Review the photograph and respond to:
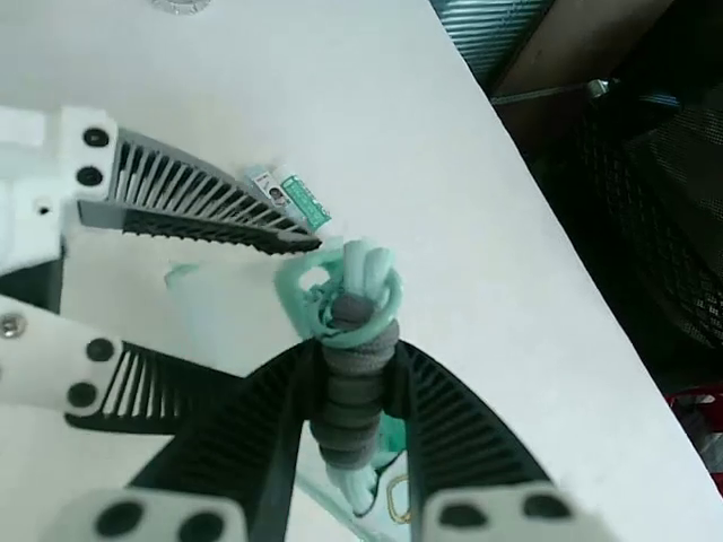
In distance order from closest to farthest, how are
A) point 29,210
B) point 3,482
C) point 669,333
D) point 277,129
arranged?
point 29,210
point 3,482
point 277,129
point 669,333

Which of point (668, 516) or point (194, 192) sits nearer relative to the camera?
point (194, 192)

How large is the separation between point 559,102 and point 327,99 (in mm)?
843

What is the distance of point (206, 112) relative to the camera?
417mm

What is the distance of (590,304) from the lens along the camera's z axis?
511 mm

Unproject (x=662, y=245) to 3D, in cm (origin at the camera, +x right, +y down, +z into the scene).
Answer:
(38.4, -3.4, 67.9)

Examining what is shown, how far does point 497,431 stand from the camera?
0.106 metres

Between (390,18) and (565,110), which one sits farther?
(565,110)

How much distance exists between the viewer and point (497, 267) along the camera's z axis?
18.96 inches

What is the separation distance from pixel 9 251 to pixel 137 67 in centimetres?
33.4

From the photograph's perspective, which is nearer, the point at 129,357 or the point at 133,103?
the point at 129,357

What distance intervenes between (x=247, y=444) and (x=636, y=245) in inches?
28.48

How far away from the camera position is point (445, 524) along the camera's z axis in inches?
2.91

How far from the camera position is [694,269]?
0.655m

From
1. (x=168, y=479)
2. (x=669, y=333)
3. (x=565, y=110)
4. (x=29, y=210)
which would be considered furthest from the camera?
(x=565, y=110)

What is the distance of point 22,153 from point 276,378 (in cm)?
9.2

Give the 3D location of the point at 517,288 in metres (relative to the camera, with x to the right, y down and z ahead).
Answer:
(0.137, 0.016, 0.483)

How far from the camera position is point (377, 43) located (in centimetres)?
51.5

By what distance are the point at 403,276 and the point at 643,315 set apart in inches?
18.84

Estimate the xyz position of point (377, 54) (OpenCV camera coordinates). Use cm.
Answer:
(0.4, -21.6, 51.0)

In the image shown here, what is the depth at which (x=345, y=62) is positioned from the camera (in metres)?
0.490

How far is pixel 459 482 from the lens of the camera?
0.296 feet

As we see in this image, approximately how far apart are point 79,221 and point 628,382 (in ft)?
1.632
